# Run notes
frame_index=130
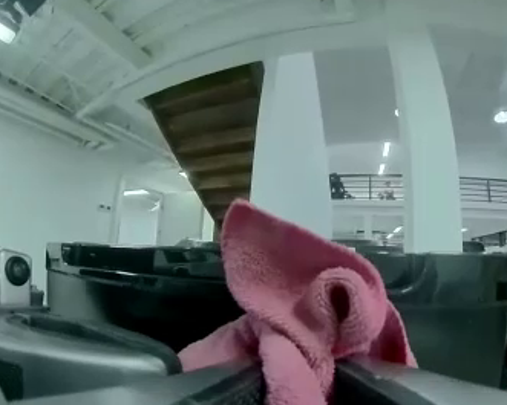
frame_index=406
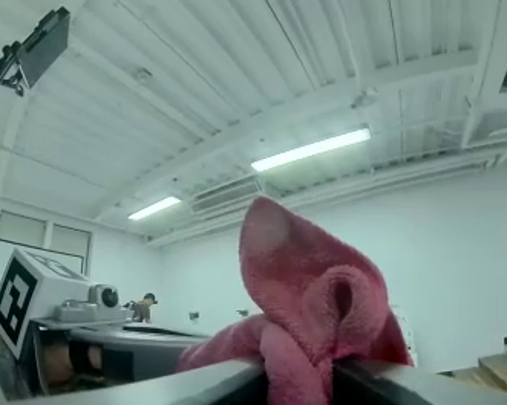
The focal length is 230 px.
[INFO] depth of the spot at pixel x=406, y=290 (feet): 7.5
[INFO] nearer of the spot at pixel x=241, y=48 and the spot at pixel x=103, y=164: spot at pixel x=241, y=48
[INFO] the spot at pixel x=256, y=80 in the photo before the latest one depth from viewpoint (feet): 6.4
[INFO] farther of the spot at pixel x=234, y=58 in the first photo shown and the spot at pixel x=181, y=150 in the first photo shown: spot at pixel x=181, y=150 in the first photo shown
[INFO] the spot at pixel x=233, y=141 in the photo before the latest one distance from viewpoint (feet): 8.1
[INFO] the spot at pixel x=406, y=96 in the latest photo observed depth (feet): 6.0
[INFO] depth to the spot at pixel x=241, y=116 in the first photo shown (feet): 7.7
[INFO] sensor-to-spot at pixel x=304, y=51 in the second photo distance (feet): 5.3
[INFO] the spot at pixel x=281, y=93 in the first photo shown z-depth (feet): 5.5
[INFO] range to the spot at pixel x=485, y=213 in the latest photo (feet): 6.4
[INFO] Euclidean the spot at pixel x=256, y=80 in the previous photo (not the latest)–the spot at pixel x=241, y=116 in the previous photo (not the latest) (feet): 1.5
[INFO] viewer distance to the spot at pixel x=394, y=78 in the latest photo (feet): 5.1
